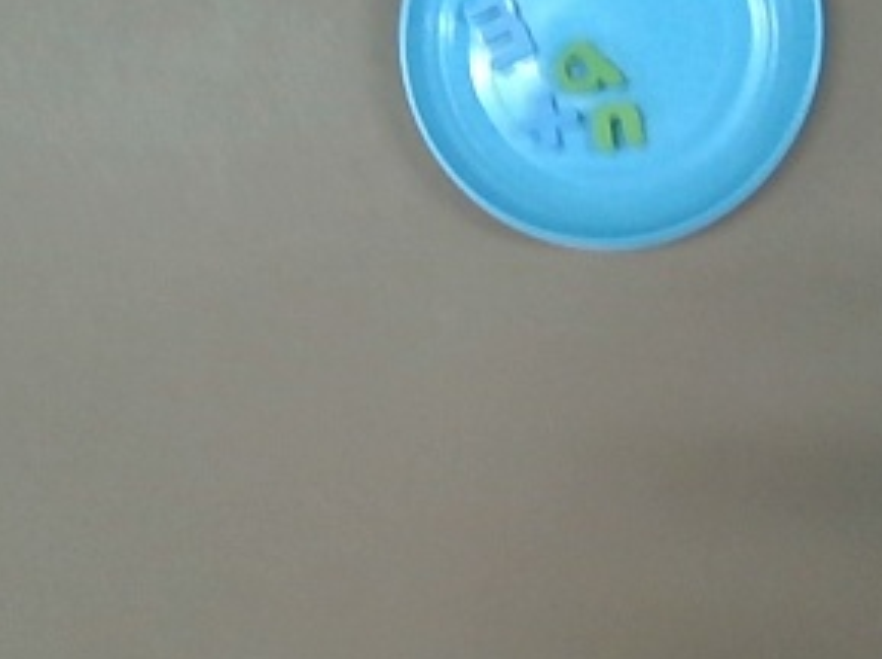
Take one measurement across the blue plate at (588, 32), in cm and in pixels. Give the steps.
Real size: about 20.0 cm
Endpoints: (401, 32), (822, 32)
Size in the image = 822 - 401 = 421 px
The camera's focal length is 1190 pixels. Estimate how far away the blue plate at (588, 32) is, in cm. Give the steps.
Distance = focal length * real size / size in the image = 1190 * 20.0 / 421 = 56.5 cm
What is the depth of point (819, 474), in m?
0.608
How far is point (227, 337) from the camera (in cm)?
62.6
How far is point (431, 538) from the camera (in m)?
0.632
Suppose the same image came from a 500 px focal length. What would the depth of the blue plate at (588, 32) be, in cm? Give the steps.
Distance = focal length * real size / size in the image = 500 * 20.0 / 421 = 23.8 cm
